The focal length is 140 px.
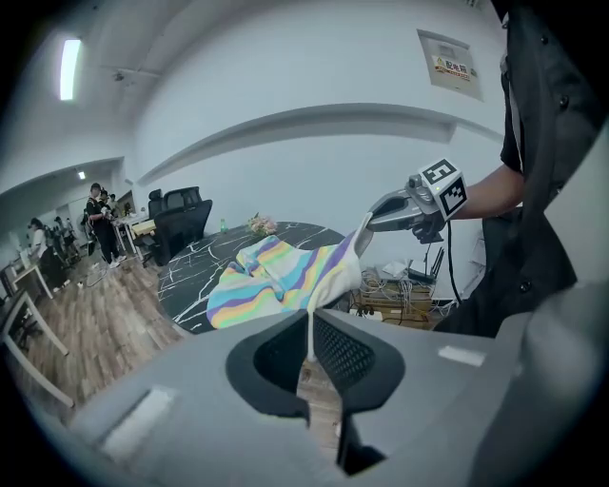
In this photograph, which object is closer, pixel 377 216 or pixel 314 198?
pixel 377 216

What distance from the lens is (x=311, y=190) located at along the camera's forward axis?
108.9 centimetres

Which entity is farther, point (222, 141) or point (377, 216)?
point (222, 141)

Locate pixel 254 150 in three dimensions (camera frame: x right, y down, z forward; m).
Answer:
(-0.458, -0.775, 1.105)

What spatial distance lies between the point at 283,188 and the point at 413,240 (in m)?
1.12

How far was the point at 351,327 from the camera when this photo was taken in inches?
2.99

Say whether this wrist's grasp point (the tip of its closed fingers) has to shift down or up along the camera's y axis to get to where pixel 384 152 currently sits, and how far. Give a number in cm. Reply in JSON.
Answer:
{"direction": "up", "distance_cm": 64.9}

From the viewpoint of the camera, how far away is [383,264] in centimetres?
104.7

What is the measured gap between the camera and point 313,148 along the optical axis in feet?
3.19

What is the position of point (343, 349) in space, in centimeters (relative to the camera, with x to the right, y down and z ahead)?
(2.2, 6.4, 7.1)

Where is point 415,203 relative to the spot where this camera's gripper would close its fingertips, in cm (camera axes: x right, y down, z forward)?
(19.2, -12.0, 11.6)

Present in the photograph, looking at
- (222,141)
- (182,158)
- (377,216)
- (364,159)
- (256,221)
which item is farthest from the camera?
(182,158)

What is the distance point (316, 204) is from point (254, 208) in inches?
23.65

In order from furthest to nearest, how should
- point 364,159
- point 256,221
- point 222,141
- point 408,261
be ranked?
point 222,141 > point 408,261 > point 364,159 > point 256,221

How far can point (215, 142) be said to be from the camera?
3.841 ft

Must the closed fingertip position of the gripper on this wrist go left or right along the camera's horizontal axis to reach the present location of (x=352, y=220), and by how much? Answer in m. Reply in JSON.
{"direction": "right", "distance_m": 0.340}

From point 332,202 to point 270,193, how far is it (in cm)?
53.9

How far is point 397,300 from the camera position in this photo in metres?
0.87

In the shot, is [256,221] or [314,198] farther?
[314,198]

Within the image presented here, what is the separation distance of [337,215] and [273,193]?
0.57 meters

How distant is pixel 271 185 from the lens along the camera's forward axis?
1174 mm

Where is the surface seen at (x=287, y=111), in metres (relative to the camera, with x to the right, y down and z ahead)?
(-0.132, -0.884, 0.800)

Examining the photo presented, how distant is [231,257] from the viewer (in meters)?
0.52

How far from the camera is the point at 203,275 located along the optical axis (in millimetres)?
406

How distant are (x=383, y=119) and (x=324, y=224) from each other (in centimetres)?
90.2

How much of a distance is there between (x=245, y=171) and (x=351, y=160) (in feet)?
3.02

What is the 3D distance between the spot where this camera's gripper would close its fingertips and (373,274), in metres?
1.02
